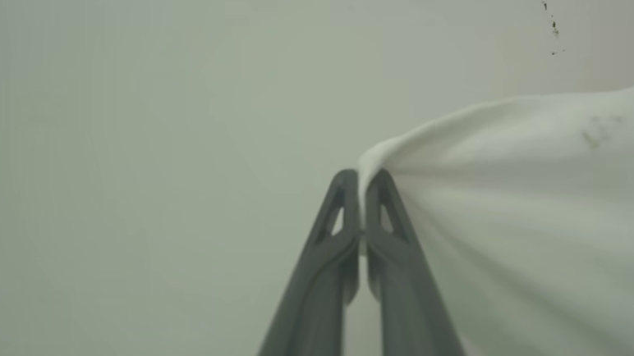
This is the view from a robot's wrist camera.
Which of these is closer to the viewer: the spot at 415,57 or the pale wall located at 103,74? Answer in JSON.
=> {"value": "spot at 415,57"}
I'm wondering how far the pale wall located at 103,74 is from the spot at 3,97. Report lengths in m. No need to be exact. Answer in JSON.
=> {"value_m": 0.08}
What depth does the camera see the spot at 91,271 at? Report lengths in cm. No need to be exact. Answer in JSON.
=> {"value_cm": 37}
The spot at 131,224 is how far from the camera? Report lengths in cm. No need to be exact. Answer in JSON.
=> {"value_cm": 37}
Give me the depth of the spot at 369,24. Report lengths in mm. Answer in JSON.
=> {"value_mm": 315}
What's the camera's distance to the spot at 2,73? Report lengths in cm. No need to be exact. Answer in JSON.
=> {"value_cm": 36}
